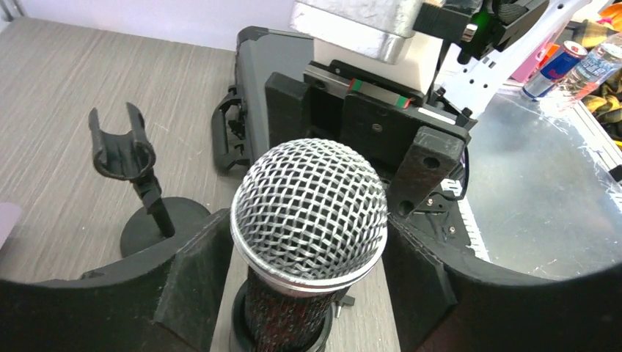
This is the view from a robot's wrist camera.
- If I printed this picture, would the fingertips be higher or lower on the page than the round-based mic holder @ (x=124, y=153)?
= lower
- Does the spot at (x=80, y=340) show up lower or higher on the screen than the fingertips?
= lower
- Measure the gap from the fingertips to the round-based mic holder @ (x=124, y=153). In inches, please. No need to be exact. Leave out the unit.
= 6
